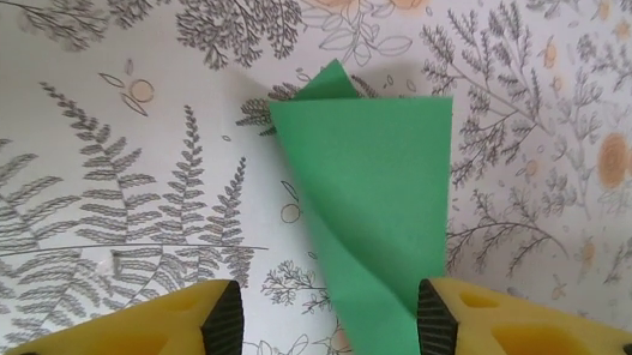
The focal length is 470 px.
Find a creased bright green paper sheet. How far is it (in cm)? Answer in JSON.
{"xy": [369, 160], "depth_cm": 18.0}
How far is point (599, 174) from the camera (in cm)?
31.6
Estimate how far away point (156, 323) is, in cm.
7.2
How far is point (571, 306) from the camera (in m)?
0.308
